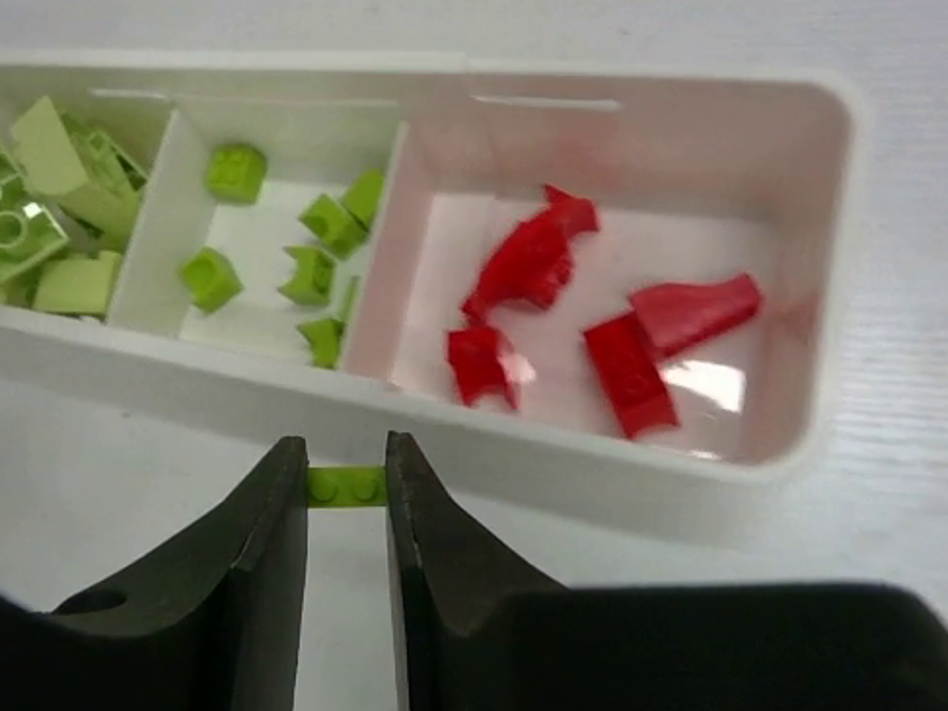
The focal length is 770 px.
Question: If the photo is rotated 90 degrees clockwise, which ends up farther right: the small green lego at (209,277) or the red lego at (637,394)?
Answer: The small green lego.

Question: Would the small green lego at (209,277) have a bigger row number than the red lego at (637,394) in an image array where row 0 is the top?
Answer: No.

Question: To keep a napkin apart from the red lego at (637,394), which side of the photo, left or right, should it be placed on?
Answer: Left.

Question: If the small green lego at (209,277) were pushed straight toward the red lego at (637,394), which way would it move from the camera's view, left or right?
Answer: Right.

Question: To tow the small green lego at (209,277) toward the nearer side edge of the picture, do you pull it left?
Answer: Yes.

